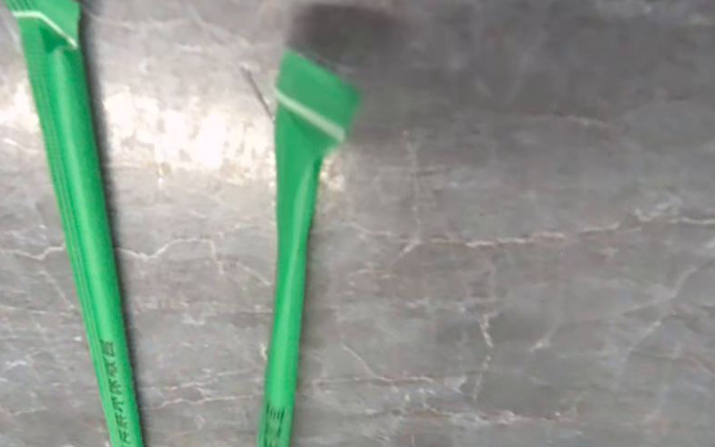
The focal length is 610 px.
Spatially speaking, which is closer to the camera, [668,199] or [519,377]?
[668,199]

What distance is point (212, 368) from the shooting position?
0.156m

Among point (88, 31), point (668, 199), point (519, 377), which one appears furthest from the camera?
point (519, 377)

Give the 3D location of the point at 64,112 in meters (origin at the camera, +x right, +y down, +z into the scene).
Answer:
(-0.054, -0.019, 0.105)

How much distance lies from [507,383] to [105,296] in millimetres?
98

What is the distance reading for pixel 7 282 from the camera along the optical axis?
13.8cm

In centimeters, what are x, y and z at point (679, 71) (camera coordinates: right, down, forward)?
(4.9, -2.2, 10.6)

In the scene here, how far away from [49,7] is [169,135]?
2.9cm

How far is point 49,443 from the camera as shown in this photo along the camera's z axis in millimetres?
183

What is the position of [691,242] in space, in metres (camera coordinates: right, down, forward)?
(0.061, 0.004, 0.127)

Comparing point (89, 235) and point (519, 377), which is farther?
point (519, 377)

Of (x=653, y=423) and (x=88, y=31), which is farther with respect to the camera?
(x=653, y=423)

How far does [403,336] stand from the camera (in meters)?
0.146

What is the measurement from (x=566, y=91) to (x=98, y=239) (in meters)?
0.093

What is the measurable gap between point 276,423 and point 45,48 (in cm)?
10.8

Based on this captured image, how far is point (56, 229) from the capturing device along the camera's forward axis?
128mm

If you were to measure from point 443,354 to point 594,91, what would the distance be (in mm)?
66

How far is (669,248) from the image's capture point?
128 mm

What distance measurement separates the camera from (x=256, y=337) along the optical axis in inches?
5.81

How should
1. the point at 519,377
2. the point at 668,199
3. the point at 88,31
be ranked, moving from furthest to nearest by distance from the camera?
the point at 519,377 → the point at 668,199 → the point at 88,31

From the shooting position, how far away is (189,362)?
0.508 ft

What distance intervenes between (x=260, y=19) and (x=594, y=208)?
6.9cm

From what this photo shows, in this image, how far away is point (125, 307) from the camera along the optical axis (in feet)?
0.467
